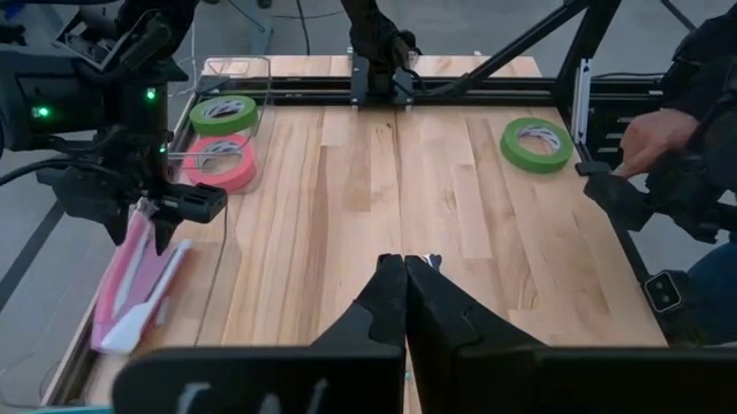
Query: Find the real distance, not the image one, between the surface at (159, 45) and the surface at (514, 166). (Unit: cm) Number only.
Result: 55.8
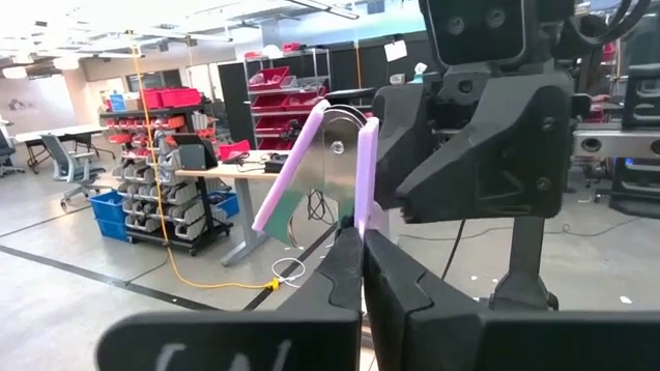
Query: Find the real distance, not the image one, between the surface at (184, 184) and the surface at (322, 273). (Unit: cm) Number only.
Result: 302.4
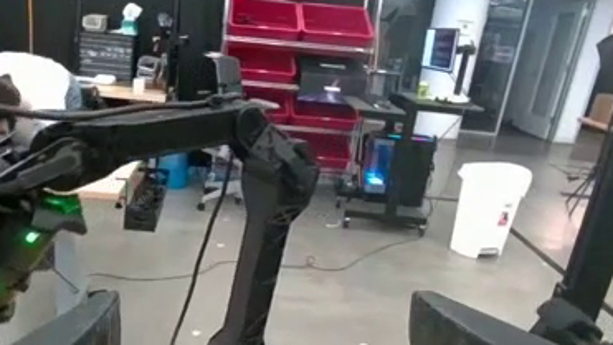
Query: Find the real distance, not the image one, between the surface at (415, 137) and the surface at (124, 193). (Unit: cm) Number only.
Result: 282.9
